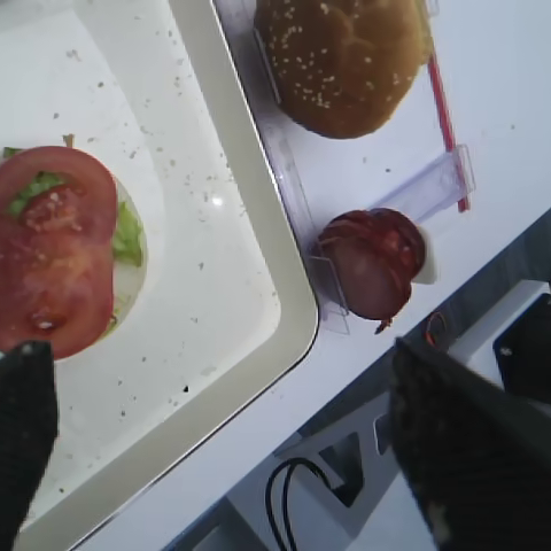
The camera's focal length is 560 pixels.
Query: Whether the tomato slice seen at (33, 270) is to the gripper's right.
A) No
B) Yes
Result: A
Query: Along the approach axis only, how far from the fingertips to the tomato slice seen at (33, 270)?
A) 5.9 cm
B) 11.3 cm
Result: B
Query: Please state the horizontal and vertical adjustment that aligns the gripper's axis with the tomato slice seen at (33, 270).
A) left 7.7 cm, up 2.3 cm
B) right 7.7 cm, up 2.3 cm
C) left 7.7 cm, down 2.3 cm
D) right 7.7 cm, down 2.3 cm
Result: C
